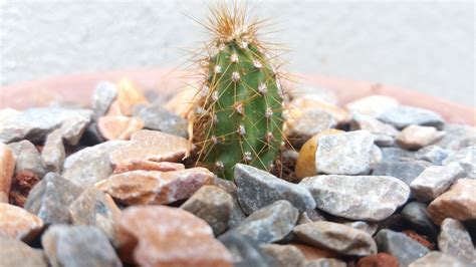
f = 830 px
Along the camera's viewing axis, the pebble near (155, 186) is 19 centimetres out.
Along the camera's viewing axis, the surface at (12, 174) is 22 centimetres out.
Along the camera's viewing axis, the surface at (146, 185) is 20 centimetres out.
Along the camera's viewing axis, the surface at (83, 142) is 26 centimetres out.
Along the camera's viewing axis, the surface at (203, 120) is 23 centimetres out.
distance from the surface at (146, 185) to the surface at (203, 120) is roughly 4 centimetres
